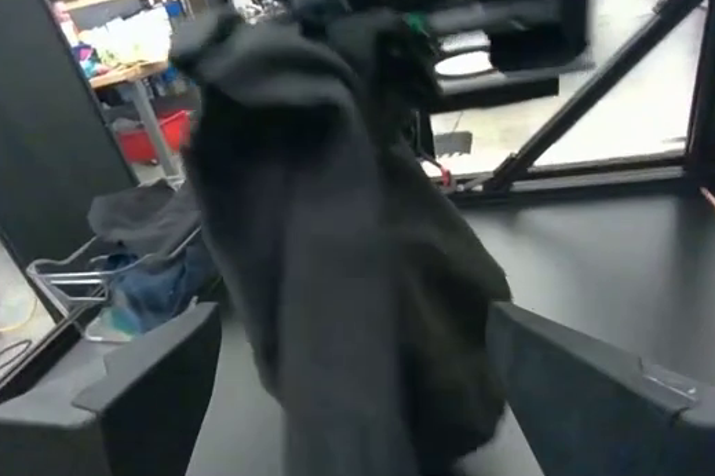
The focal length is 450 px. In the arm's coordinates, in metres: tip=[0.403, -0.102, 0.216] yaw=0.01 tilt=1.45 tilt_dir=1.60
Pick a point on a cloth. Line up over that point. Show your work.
Cloth: pixel (336, 196)
Where the gripper would land: below the picture
Error right in the picture ≈ 0.000 m
Error up in the picture ≈ 0.062 m
Picture right, in the arm's axes = (cos(yaw), sin(yaw)) = (cos(0.01), sin(0.01)) = (1.000, 0.010)
Picture up, in the arm's axes = (-sin(yaw), cos(yaw)) = (-0.010, 1.000)
Move = error right × picture right + error up × picture up = 0.000 × (1.000, 0.010) + 0.062 × (-0.010, 1.000) = (-0.001, 0.062) m
New position = tip + move = (0.403, -0.102) + (-0.001, 0.062) = (0.402, -0.040) m
Length of the move = √((-0.001)² + 0.062²) = 0.062 m
Lined up before moving (within 0.02 m)? 0.062 ≥ 0.02, so no
